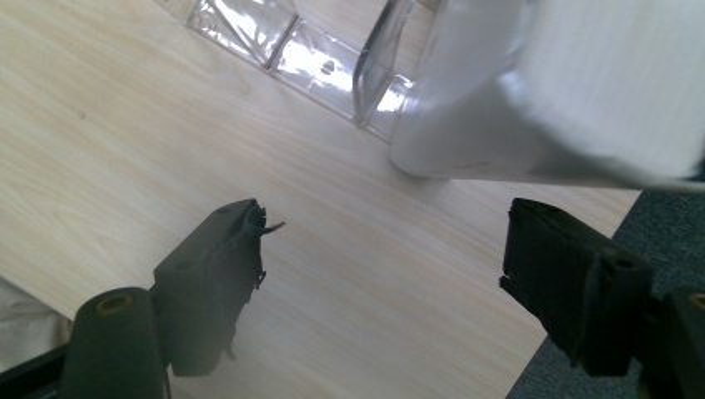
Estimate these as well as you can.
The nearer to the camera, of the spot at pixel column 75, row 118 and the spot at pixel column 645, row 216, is the spot at pixel column 75, row 118.
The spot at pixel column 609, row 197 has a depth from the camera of twenty-six centimetres.
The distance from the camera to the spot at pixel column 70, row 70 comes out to twenty-eight centimetres.
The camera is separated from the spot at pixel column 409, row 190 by twenty-seven centimetres.
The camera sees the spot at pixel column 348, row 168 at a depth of twenty-seven centimetres.
